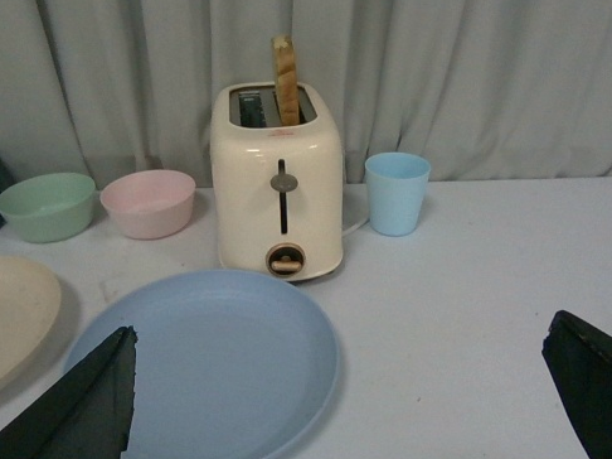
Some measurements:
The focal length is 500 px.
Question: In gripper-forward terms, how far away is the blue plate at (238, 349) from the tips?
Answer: 9.9 in

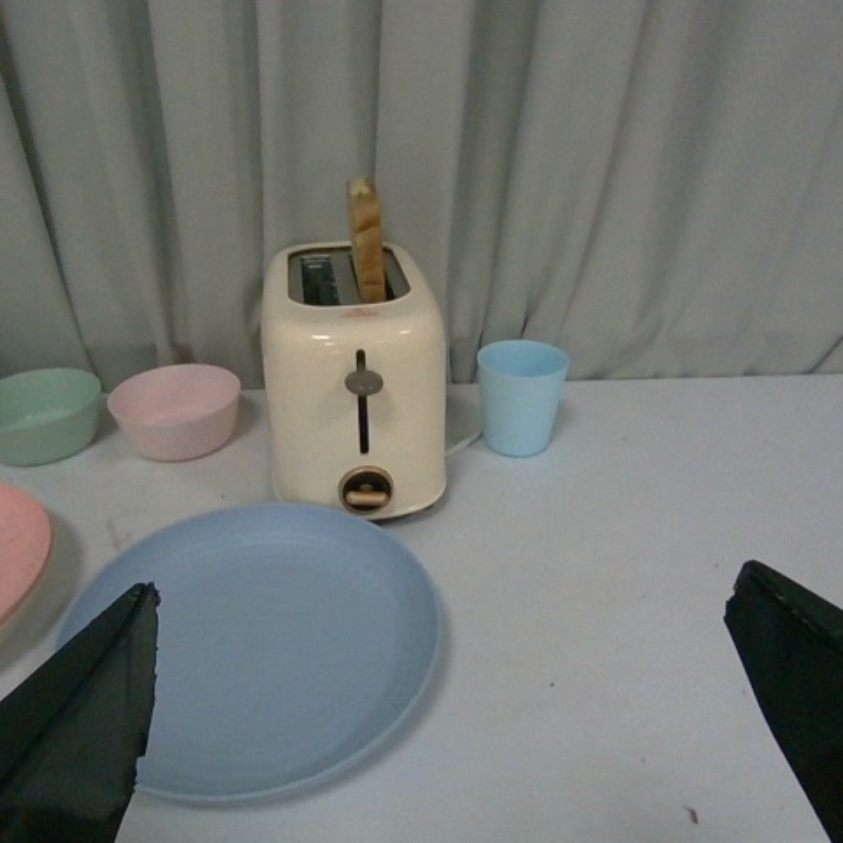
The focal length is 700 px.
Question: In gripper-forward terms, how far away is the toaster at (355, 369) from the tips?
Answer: 13.5 in

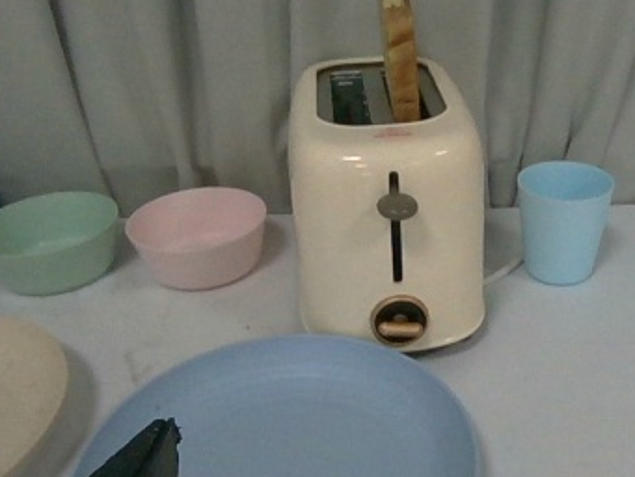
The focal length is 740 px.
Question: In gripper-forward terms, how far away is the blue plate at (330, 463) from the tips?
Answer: 9.7 in

